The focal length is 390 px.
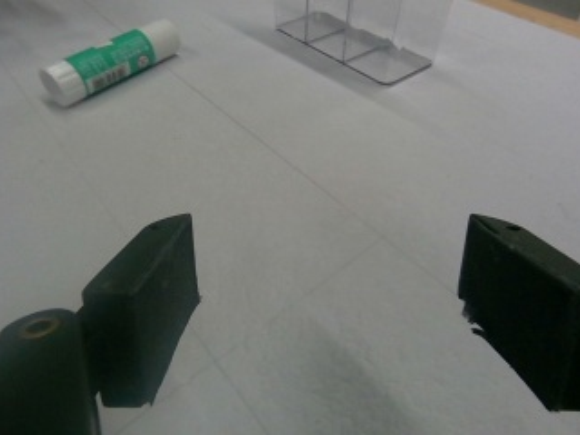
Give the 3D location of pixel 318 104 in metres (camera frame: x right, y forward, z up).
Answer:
(0.019, 0.259, 0.074)

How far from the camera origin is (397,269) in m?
0.174

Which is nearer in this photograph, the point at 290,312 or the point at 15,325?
the point at 15,325

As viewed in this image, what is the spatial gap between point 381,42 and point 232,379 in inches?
8.85

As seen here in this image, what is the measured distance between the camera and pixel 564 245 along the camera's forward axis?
18.5 centimetres

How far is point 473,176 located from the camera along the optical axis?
0.216m

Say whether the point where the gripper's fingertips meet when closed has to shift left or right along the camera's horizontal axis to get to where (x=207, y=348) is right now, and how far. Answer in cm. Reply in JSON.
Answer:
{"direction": "left", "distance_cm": 4.0}

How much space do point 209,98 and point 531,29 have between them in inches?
11.63

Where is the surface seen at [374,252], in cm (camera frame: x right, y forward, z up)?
(3.8, 17.9, -1.6)

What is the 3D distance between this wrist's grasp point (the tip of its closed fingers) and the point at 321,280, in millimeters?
59

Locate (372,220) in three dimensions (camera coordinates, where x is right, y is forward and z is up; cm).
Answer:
(4.0, 19.2, -0.1)

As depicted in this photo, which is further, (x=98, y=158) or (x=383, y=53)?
(x=383, y=53)

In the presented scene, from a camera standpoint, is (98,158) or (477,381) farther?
(98,158)

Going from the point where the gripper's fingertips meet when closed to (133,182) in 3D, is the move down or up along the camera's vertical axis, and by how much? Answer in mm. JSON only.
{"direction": "up", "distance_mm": 27}

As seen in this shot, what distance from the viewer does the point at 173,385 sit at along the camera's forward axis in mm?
138

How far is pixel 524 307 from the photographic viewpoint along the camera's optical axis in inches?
3.06

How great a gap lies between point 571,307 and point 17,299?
0.605 ft

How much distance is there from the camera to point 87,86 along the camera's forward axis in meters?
0.246

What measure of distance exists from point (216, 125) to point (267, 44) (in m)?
0.116

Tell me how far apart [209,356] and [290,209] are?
0.081 m

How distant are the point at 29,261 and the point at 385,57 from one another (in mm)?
239

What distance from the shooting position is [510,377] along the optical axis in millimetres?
142

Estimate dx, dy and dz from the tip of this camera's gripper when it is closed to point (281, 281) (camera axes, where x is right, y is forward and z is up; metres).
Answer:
(-0.013, 0.055, -0.019)

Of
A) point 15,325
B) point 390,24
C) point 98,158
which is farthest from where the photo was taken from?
point 390,24

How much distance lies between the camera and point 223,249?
178mm

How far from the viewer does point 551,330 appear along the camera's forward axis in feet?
0.233

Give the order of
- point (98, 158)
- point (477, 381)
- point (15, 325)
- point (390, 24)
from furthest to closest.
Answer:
point (390, 24) > point (98, 158) > point (477, 381) > point (15, 325)
